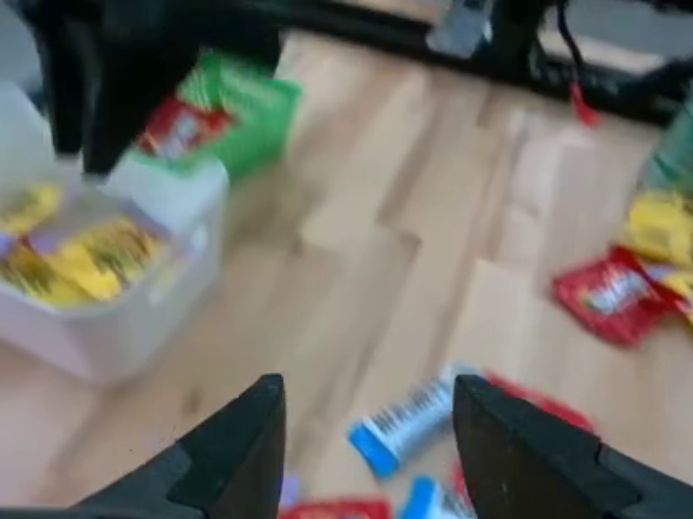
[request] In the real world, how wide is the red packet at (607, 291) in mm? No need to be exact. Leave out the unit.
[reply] 62
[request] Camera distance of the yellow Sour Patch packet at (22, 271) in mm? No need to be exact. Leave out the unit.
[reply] 335
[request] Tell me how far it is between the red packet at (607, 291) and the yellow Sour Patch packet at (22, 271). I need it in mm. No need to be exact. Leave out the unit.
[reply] 392
